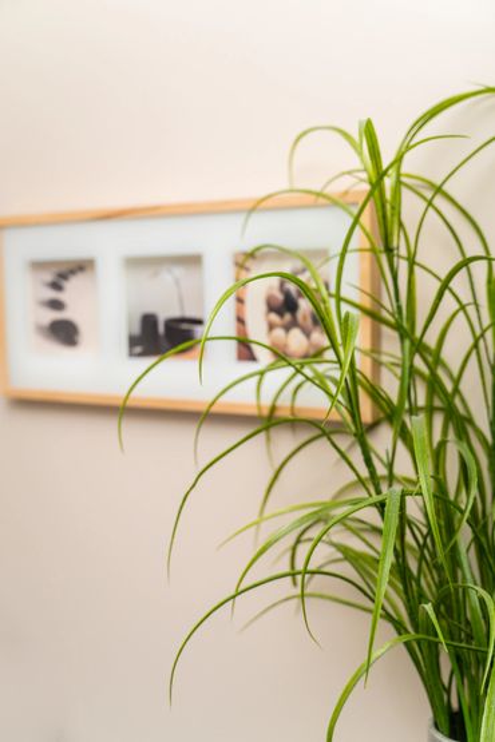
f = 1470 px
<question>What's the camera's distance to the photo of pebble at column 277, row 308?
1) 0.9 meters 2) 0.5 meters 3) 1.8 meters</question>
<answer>3</answer>
